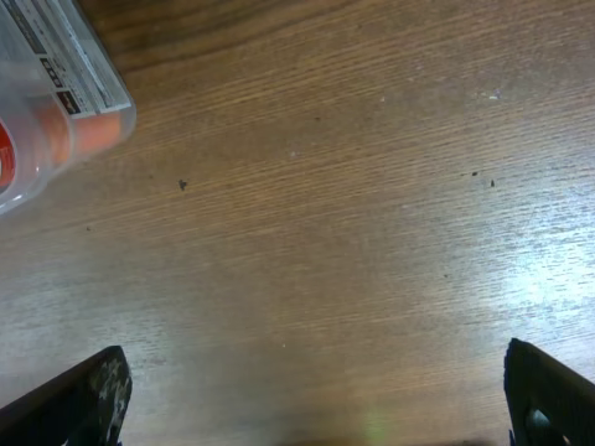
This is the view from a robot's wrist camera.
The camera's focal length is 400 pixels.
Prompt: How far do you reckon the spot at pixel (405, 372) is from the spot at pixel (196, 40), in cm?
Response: 24.3 cm.

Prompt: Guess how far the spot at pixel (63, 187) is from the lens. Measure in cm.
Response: 24.8 cm.

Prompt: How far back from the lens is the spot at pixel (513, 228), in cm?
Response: 22.7 cm.

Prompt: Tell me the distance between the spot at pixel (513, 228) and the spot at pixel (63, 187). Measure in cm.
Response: 27.0 cm.

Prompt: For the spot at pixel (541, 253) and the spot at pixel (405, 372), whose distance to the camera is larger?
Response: The spot at pixel (405, 372).

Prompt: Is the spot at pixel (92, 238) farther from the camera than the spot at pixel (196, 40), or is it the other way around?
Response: The spot at pixel (92, 238).

